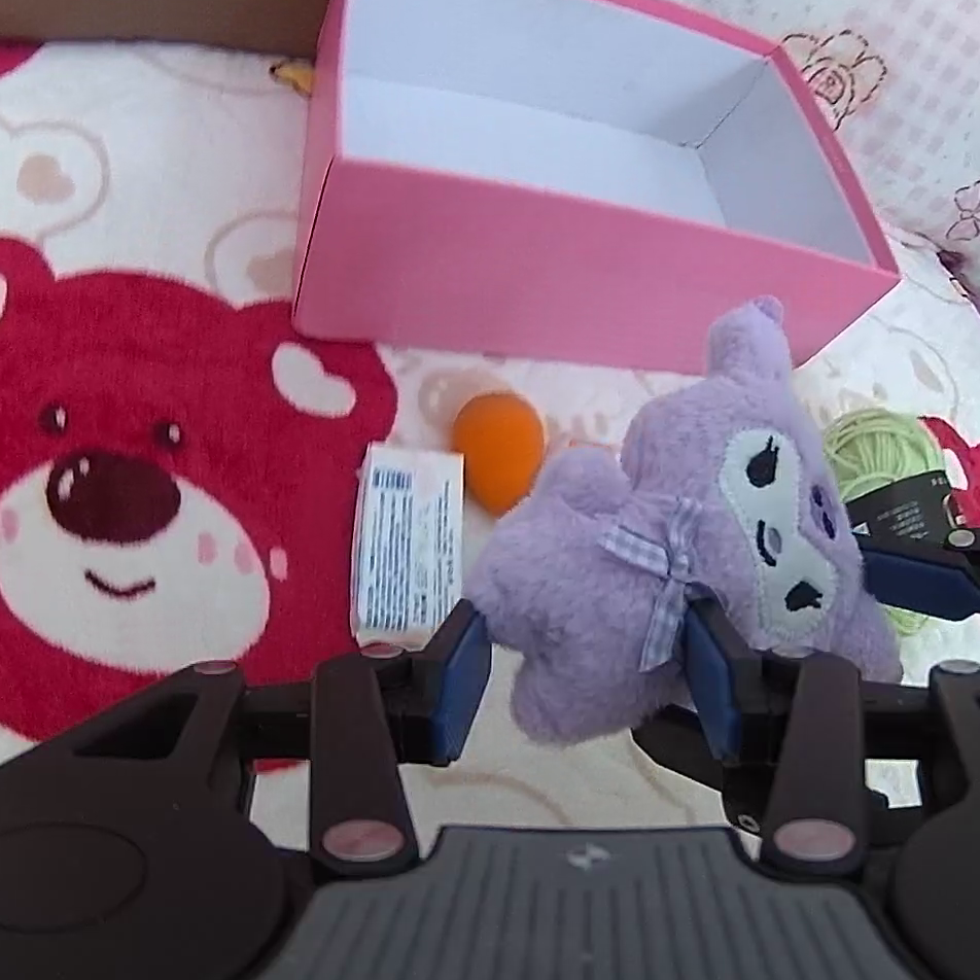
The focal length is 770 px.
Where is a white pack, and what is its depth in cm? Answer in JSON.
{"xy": [408, 551], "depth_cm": 28.5}
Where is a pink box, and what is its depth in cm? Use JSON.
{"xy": [578, 278], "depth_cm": 32.5}
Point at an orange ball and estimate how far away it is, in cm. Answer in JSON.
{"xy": [500, 463], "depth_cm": 32.0}
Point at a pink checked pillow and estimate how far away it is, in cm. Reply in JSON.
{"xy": [938, 31], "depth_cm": 46.3}
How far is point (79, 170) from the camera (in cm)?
30.6
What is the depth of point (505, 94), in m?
0.459
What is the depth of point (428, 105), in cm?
43.3
